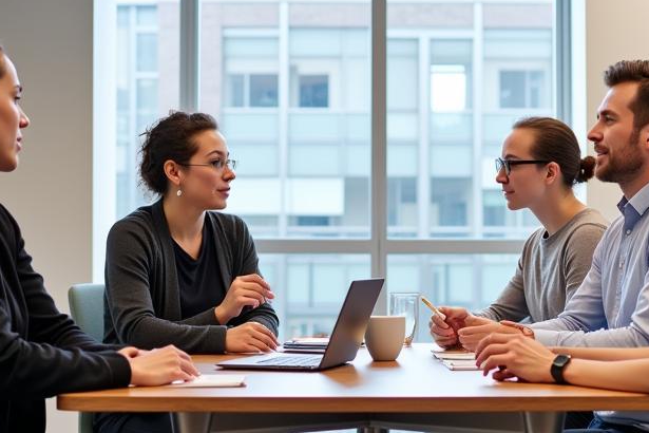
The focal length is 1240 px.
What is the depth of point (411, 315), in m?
2.623
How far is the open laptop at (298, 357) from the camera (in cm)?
232.6
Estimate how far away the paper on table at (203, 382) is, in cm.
195.8
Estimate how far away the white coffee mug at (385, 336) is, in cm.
245.5
